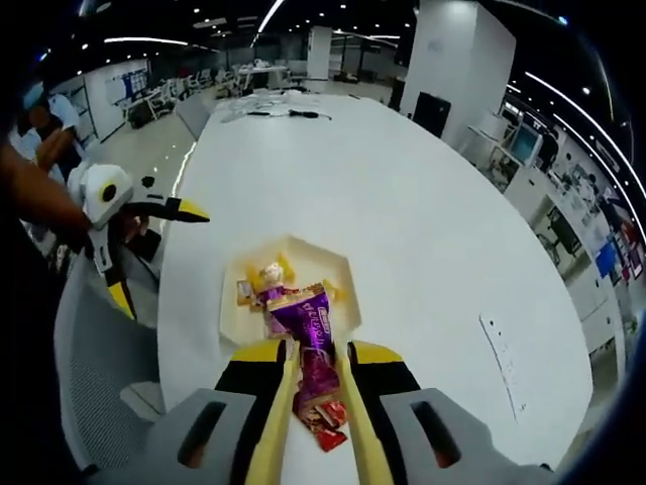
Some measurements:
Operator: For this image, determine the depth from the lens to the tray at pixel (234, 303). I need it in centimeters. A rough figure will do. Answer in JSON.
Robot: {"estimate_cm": 30}
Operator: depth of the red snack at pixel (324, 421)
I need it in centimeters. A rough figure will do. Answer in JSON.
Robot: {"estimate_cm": 21}
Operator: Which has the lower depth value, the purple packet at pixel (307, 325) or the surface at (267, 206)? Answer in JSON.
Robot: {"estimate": "purple packet at pixel (307, 325)"}
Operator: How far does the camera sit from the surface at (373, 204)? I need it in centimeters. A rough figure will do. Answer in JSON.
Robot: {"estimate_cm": 49}
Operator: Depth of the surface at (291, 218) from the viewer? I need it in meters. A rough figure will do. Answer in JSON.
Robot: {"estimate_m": 0.44}
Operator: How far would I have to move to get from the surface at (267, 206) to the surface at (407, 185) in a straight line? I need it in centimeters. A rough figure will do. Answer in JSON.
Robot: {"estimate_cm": 40}
